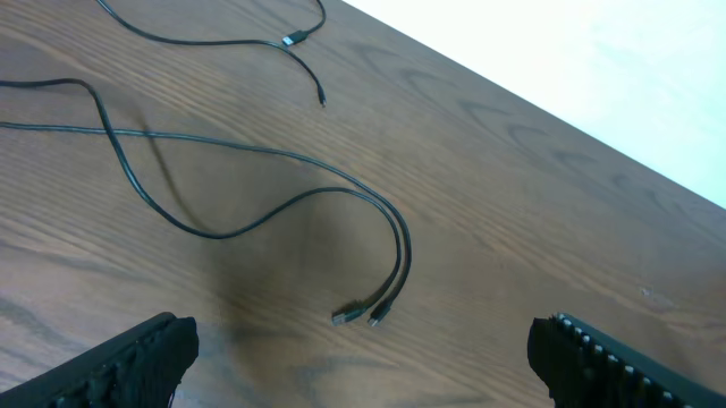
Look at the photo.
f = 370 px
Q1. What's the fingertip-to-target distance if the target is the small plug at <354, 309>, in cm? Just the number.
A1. 29.7

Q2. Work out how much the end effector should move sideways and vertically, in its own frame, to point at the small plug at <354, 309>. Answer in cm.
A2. left: 1.1 / down: 19.5

